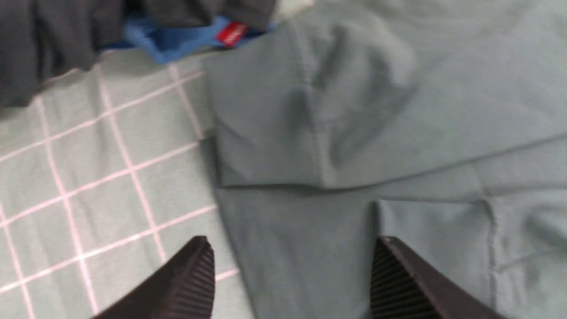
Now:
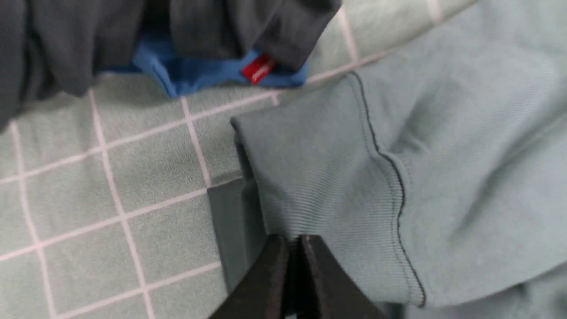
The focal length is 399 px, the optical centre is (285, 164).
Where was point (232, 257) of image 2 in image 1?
[222, 197]
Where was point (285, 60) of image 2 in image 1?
[250, 22]
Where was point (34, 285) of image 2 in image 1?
[65, 229]
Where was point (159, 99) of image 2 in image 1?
[152, 68]
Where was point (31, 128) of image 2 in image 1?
[52, 101]
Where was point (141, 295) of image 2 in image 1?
[151, 235]
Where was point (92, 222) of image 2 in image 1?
[107, 175]
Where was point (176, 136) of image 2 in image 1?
[169, 97]
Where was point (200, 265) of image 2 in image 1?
[199, 207]
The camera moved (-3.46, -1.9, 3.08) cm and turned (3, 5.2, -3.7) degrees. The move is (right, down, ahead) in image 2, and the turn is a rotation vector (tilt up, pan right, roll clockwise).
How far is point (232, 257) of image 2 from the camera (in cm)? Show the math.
Match in image 1: (222, 197)
Lens distortion: small
Without the rotation = (222, 197) rotated by (-3, -5.2, 3.7) degrees = (181, 214)
Disparity in x = 181 - 232 = -51 px
Pixels from centre = 181 - 285 = -104 px
Depth = (focal length · move right - pixels from centre · move ahead) / disparity = (399 · (-3.46) - (-104) · 3.08) / (-51) = (-1380.54 - (-320.32)) / (-51) = -1060.22 / (-51) = 20.8 cm
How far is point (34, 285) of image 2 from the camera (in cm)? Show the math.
Match in image 1: (65, 229)
Lens distortion: small
Without the rotation = (65, 229) rotated by (-3, -5.2, 3.7) degrees = (8, 238)
Disparity in y = 238 - 285 = -47 px
Pixels from centre = 238 - 164 = 74 px
Depth = (focal length · move down - pixels from centre · move ahead) / disparity = (399 · (-1.9) - 74 · 3.08) / (-47) = (-758.1 - 227.92) / (-47) = -986.02 / (-47) = 21.0 cm
